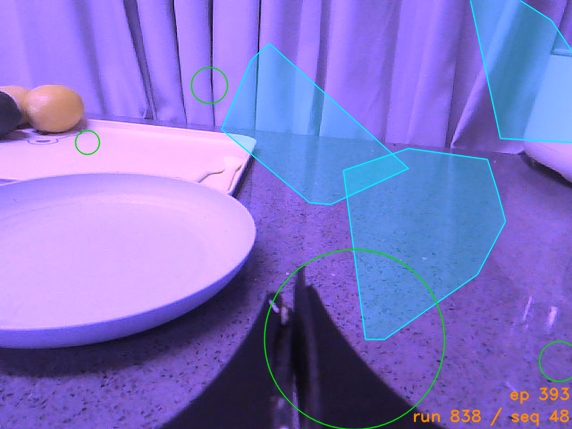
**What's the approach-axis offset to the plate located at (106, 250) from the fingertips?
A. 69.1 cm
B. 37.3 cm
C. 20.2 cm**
C

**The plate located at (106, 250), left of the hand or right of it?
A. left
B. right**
A

